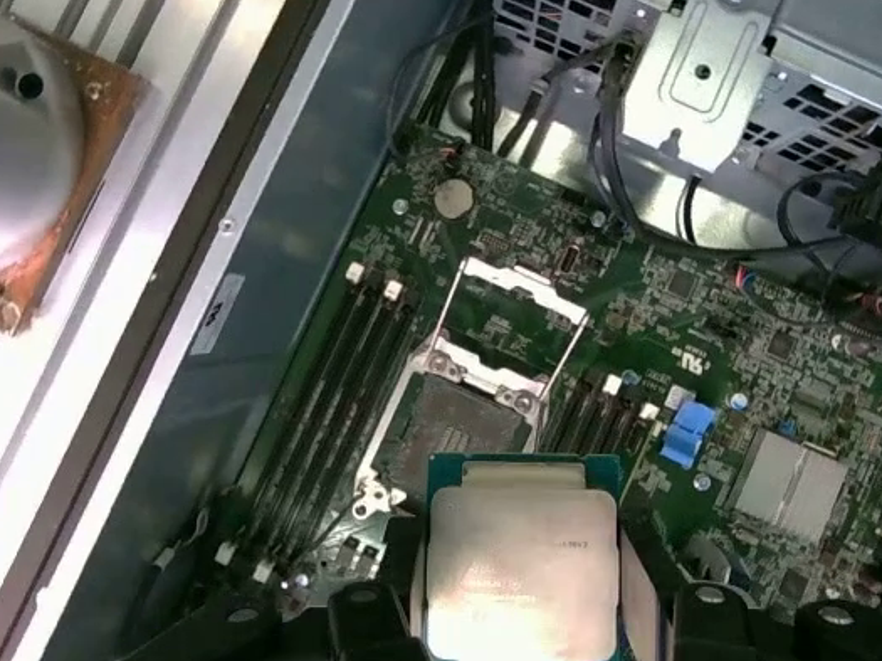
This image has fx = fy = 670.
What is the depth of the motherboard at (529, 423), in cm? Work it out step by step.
True size: about 30.5 cm
Endpoints: (308, 327), (873, 573)
Size in pixels = sqrt((873 - 308)^2 + (573 - 327)^2) = 616 px
Depth = focal length * true size / size in pixels = 670 * 30.5 / 616 = 33.2 cm
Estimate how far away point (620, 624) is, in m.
0.148
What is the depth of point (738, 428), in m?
0.331
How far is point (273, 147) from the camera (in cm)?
19.2
